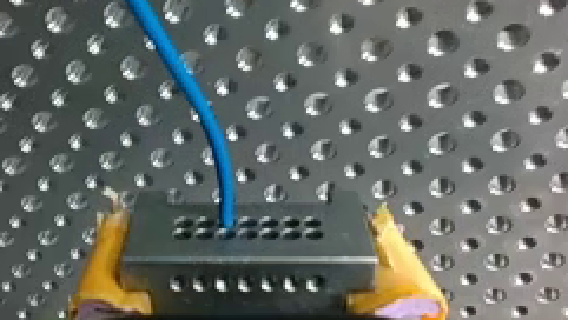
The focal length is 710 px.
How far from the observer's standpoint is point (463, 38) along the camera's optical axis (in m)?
0.220

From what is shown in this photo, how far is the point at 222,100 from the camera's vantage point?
24.1cm

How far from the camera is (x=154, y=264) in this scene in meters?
0.113

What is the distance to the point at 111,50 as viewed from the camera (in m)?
0.232

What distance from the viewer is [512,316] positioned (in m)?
0.303

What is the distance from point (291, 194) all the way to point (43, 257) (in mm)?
117

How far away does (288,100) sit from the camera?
24.0 centimetres

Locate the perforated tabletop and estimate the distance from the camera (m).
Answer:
(498, 74), 0.227 m

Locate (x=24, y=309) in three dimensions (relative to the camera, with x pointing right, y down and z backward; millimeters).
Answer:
(-122, 70, -329)

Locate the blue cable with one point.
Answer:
[142,10]

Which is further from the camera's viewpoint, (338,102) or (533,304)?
(533,304)

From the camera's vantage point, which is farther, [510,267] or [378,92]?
[510,267]

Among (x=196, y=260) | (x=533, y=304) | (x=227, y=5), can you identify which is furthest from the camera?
(x=533, y=304)

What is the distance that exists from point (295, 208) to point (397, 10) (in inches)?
4.25

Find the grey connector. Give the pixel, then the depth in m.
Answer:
(248, 245), 0.117 m

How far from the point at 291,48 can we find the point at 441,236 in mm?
100

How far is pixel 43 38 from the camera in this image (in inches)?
9.08

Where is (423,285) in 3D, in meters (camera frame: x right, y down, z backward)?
(0.022, 0.020, -0.117)

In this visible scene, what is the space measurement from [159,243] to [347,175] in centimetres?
15.1

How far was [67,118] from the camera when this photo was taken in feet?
0.828
